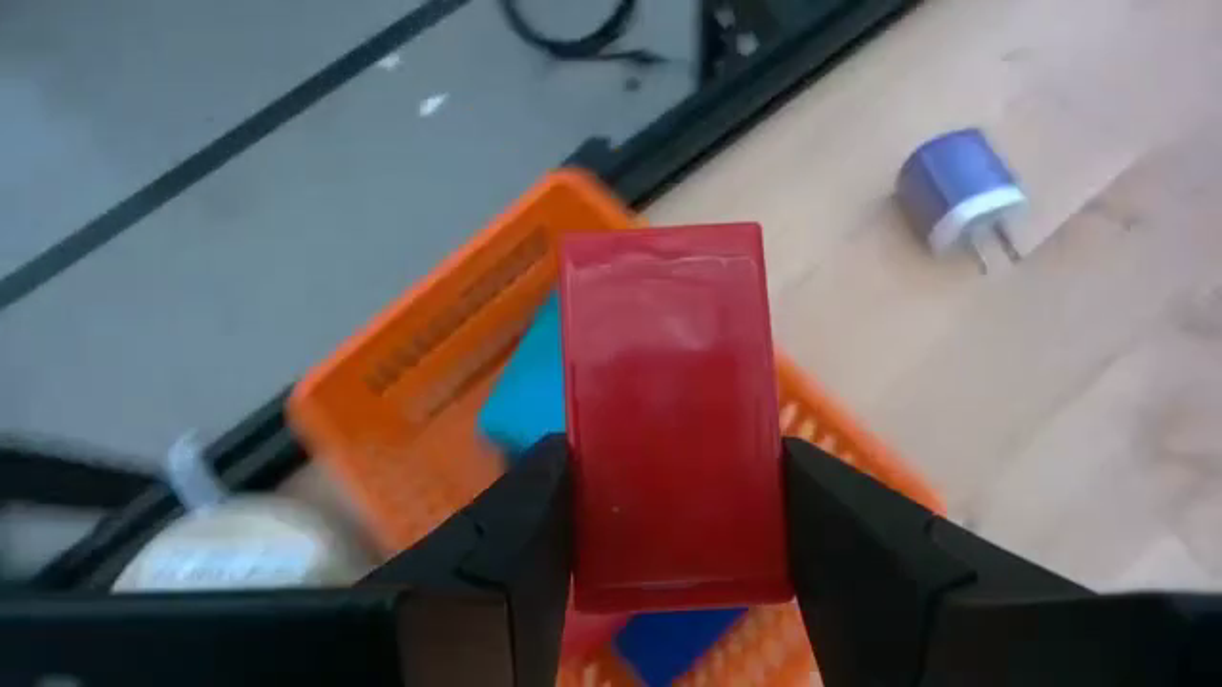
Measure longest side of the red rectangle seen at x=663, y=289.
6.0cm
Which sits closer to the camera, the orange tray seen at x=384, y=407 or the red rectangle seen at x=663, y=289, in this frame?
The red rectangle
Hey, how wide's the red rectangle seen at x=663, y=289?
3.2cm
Based on this photo, what's the distance between the red rectangle seen at x=663, y=289 and the orange tray seen at x=384, y=407?
14.1cm
